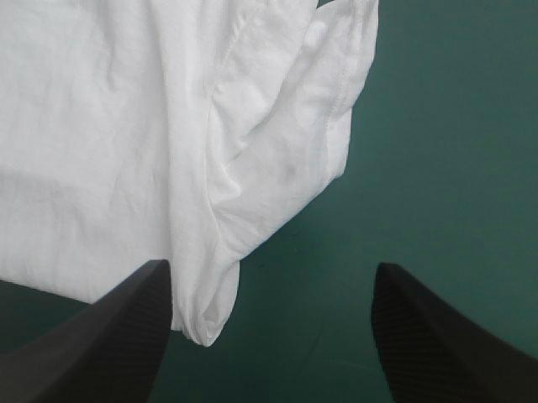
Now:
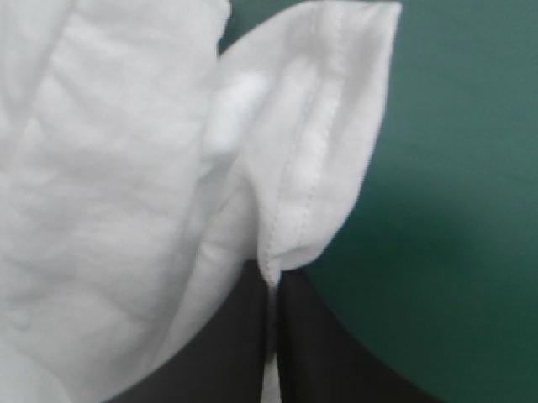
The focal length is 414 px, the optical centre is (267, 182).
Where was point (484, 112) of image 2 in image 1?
[408, 45]
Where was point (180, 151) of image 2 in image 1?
[299, 34]
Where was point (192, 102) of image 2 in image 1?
[305, 20]
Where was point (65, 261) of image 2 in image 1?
[248, 66]
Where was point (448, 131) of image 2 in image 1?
[395, 50]
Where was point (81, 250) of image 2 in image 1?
[256, 62]
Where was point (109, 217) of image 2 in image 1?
[269, 52]
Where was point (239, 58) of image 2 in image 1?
[323, 11]
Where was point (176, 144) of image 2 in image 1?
[298, 31]
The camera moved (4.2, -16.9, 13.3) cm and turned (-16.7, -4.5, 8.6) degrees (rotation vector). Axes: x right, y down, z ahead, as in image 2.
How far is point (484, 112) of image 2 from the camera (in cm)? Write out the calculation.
Same point in image 1: (408, 45)
Lens distortion: small
Without the rotation = (408, 45) rotated by (16.7, 4.5, -8.6) degrees = (436, -143)
Shift in y = -143 − 112 = -255 px
Pixels from centre = -143 − 182 = -325 px
Depth = (focal length × move down − pixels from centre × move ahead) ÷ shift = (414 × (-16.9) − (-325) × 13.3) ÷ (-255) = (-6996.6 − (-4322.5)) ÷ (-255) = -2674.1 ÷ (-255) = 10.5 cm
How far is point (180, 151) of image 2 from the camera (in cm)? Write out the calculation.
Same point in image 1: (299, 34)
Lens distortion: small
Without the rotation = (299, 34) rotated by (16.7, 4.5, -8.6) degrees = (304, -131)
Shift in y = -131 − 151 = -282 px
Pixels from centre = -131 − 182 = -313 px
Depth = (focal length × move down − pixels from centre × move ahead) ÷ shift = (414 × (-16.9) − (-313) × 13.3) ÷ (-282) = (-6996.6 − (-4162.9)) ÷ (-282) = -2833.7 ÷ (-282) = 10.0 cm
